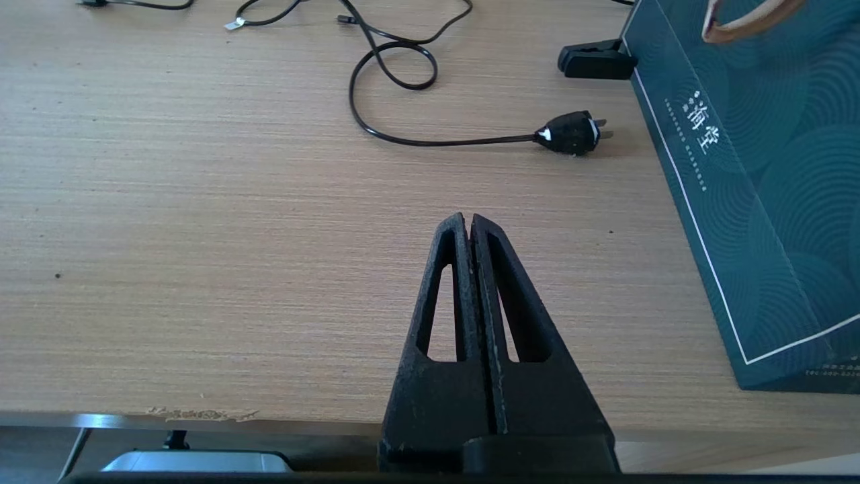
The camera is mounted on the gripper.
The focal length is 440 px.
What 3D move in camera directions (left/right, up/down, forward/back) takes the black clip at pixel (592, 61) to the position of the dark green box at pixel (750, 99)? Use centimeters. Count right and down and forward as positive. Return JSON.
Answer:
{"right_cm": 4.2, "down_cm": 7.2, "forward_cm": -12.2}
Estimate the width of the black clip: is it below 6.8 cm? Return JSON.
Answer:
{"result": true}
